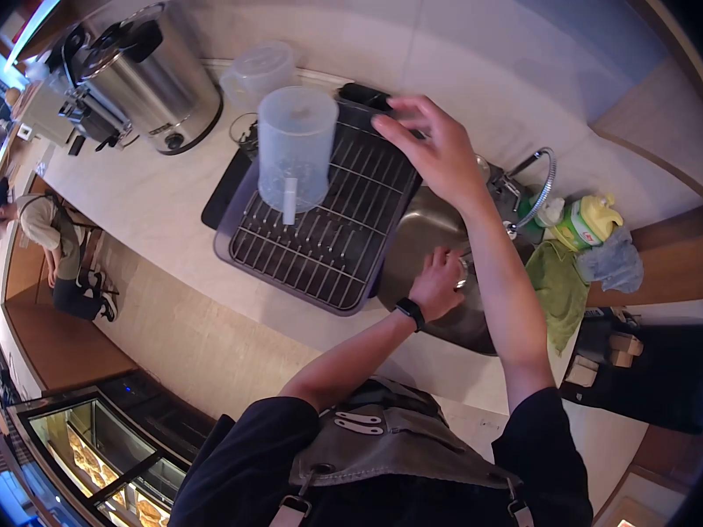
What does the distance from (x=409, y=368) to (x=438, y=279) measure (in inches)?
9.10

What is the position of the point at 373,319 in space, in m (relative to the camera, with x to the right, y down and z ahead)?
(0.049, 0.124, 0.591)

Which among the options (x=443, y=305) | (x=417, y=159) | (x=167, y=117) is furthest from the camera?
(x=167, y=117)

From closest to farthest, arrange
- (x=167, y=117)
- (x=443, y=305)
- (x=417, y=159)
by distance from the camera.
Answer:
(x=417, y=159)
(x=443, y=305)
(x=167, y=117)

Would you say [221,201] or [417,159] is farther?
[221,201]

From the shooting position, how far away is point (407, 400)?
461 millimetres

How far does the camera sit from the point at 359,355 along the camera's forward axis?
0.405 m

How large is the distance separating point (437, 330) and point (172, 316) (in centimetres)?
154.6

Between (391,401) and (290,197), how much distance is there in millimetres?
415

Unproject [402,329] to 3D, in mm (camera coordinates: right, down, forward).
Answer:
(84, 109, 432)

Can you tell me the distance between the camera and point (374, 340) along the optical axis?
16.51 inches

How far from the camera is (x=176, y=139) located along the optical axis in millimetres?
556

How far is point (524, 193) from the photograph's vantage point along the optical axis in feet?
2.058

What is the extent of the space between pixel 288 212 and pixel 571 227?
686 mm

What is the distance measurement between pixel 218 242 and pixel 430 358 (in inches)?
20.49

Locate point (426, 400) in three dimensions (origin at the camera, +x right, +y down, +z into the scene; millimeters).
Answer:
(152, 274, 477)

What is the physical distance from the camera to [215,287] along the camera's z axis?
1.906 feet

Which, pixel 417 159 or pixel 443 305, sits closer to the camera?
pixel 417 159

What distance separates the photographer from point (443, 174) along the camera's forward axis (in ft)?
0.820

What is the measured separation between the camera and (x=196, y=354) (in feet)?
4.504

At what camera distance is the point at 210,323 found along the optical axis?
4.618 ft

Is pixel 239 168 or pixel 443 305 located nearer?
pixel 443 305

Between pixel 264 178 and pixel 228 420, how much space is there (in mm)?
427
